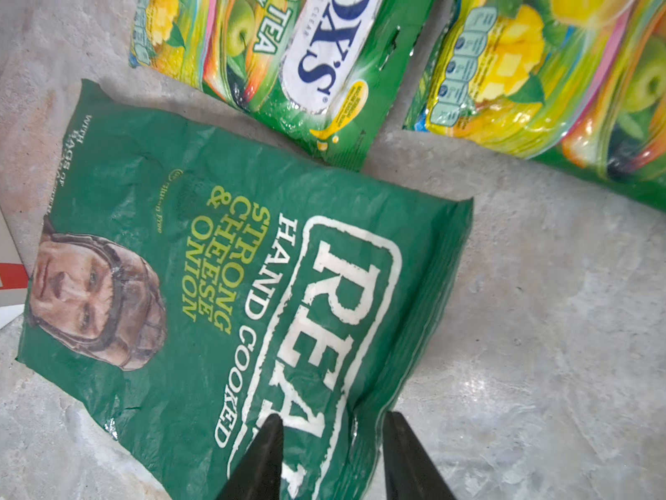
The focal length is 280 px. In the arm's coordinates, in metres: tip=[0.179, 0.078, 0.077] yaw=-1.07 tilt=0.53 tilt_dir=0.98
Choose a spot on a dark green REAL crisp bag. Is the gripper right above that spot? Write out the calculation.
Dark green REAL crisp bag: at (215, 277)
Spot straight below the gripper: (346, 394)
Offset right in the image ≈ -0.070 m
Offset up in the image ≈ 0.046 m
Image right, in the arm's axes = (cos(yaw), sin(yaw)) = (cos(-1.07), sin(-1.07)) = (0.480, -0.877)
Image up, in the arm's axes = (-sin(yaw), cos(yaw)) = (0.877, 0.480)
Move = offset right * image right + offset up * image up = -0.070 * (0.480, -0.877) + 0.046 * (0.877, 0.480) = (0.007, 0.083) m
New position = tip + move = (0.179, 0.078) + (0.007, 0.083) = (0.186, 0.161) m
Distance to move = sqrt(0.007^2 + 0.083^2) = 0.083 m
Lined up (within 0.02 m)? 0.083 >= 0.02, so no
